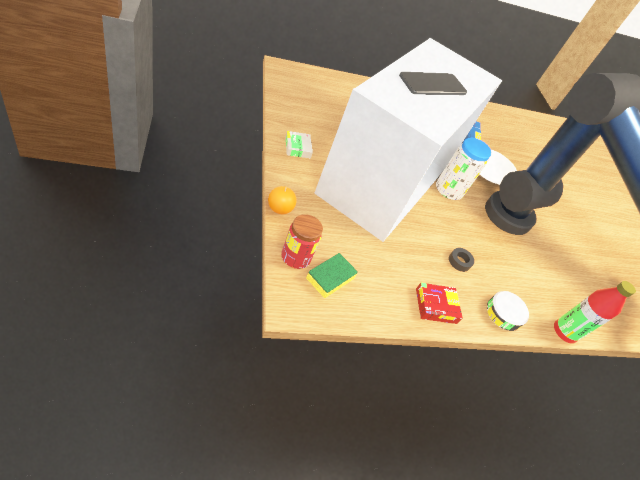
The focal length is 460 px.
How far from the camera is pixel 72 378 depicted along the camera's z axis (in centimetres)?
159.8

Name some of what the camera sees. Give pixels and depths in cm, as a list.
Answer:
- phone (432,83): 97.6 cm

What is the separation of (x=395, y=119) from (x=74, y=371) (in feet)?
4.63

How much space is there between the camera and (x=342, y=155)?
999mm

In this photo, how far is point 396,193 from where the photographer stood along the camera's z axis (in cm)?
97.4

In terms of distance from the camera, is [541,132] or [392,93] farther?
[541,132]

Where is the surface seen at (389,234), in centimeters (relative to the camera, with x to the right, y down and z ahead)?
(16.4, -1.3, 109.5)

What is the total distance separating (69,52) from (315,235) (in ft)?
4.75

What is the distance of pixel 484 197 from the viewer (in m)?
1.28

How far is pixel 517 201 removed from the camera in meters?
1.15

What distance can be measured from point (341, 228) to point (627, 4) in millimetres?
3392

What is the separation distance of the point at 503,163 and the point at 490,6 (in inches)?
173.23

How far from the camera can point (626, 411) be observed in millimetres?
2138

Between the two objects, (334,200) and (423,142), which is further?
(334,200)

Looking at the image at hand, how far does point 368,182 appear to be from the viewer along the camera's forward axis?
1000mm

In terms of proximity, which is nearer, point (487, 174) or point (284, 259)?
point (284, 259)

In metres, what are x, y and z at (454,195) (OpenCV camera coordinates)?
(0.352, -0.116, 1.217)

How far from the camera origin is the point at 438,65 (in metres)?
1.05
